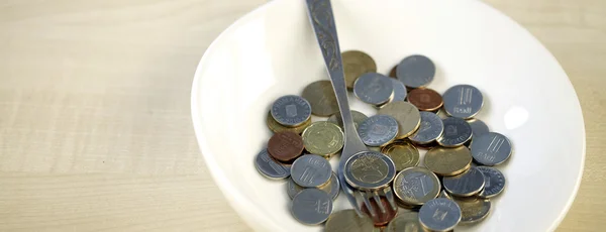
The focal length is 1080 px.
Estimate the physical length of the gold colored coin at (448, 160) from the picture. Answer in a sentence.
The longest side of the gold colored coin at (448, 160) is approximately 2.4 centimeters.
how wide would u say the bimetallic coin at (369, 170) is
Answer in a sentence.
A gripper closing on the bimetallic coin at (369, 170) needs an opening of about 2.5 centimeters.
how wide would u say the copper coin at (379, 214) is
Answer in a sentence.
From the image, the width of the copper coin at (379, 214) is estimated at 1.7 centimeters.
